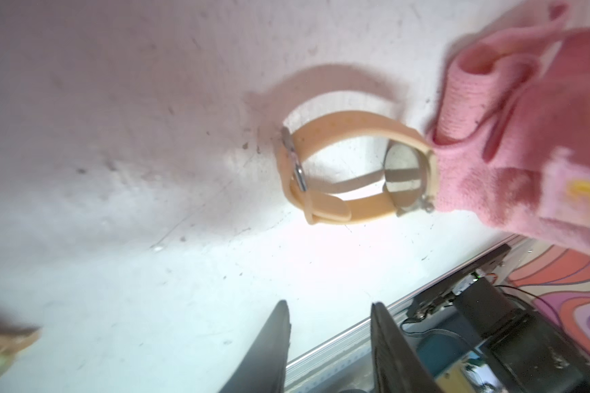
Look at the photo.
**Question:** Looking at a transparency of this image from its reverse side, is the pink cloth at (x=543, y=143) to the right or left?
**Answer:** Left

**Question:** Is the pink cloth at (x=543, y=143) more or less of a hazard to an arm working on the right side of the view than to one on the left?
**Answer:** More

